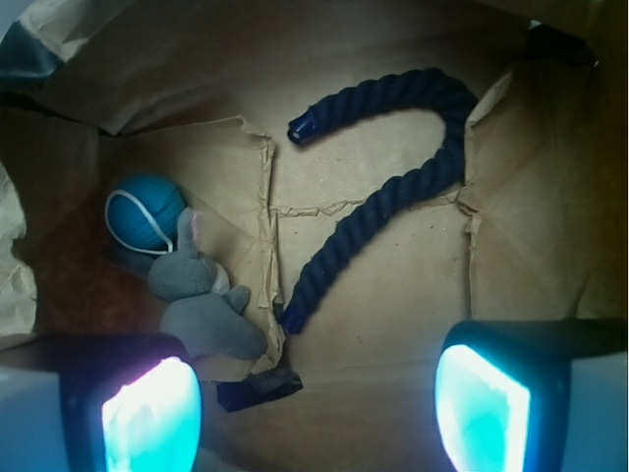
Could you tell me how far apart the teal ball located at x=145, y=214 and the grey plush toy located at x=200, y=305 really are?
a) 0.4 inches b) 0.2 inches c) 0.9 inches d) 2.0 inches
d
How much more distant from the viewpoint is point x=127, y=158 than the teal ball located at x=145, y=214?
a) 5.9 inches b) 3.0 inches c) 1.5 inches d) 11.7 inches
c
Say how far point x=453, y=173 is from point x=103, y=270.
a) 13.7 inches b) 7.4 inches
b
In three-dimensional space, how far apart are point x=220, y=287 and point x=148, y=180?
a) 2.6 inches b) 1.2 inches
a
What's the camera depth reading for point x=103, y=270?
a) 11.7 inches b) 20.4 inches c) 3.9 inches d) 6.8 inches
d
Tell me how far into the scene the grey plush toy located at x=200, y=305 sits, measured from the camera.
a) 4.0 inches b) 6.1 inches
b
